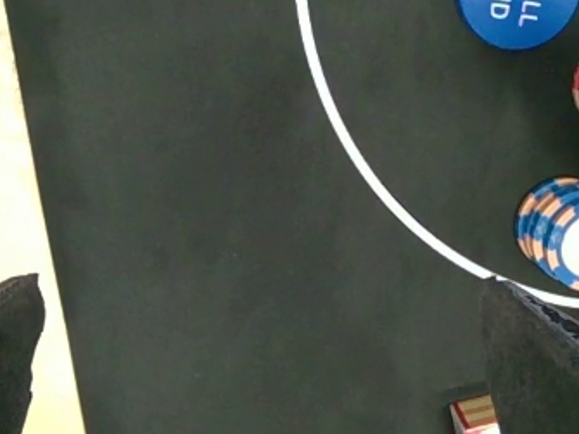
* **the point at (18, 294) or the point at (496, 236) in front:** the point at (18, 294)
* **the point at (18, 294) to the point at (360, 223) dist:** 19cm
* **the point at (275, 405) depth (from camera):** 33cm
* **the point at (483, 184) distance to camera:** 30cm
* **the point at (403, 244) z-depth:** 31cm
